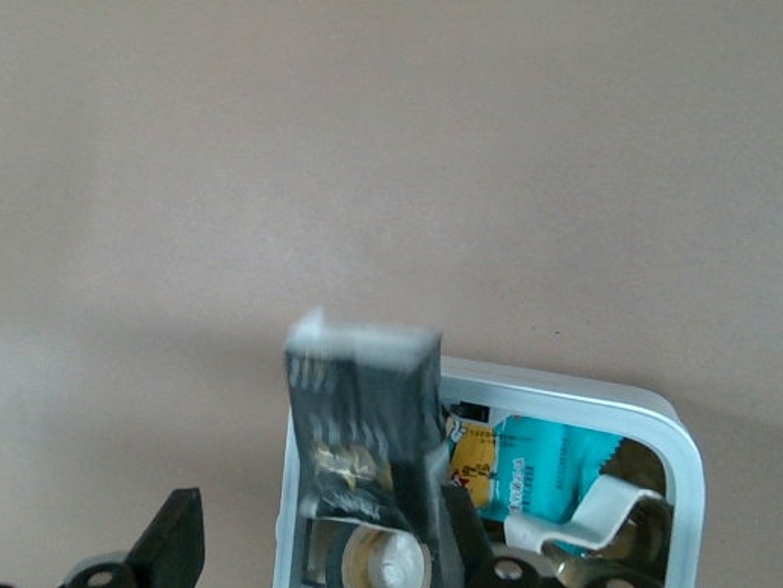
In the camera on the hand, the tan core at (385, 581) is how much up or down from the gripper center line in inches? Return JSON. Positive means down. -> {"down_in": 2.4}
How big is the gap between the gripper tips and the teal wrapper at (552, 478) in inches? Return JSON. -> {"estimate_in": 3.6}
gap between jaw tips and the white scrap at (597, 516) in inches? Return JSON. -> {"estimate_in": 3.8}
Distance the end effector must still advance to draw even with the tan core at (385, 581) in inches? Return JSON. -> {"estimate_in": 2.4}
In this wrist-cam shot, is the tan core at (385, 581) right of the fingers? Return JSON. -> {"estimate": true}
